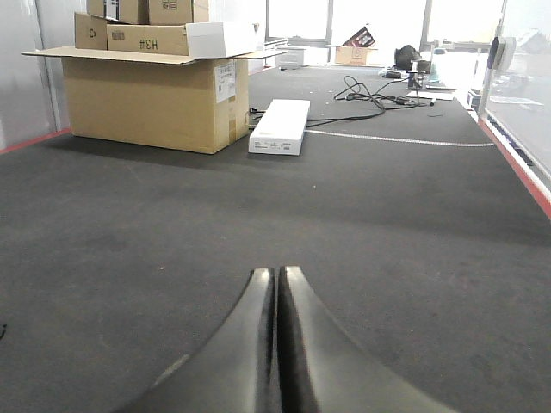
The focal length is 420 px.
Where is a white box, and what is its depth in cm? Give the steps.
Pixel: (211, 39)
Edges: (220, 21), (222, 57)
Apparent size = √((222 − 220)² + (57 − 21)²) = 36 px
True size ≈ 7.7 cm
Distance = focal length × true size / apparent size = 420 × 7.7 / 36 = 89.8 cm
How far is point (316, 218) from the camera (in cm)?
79.4
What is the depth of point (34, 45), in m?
1.236
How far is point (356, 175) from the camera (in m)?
1.015
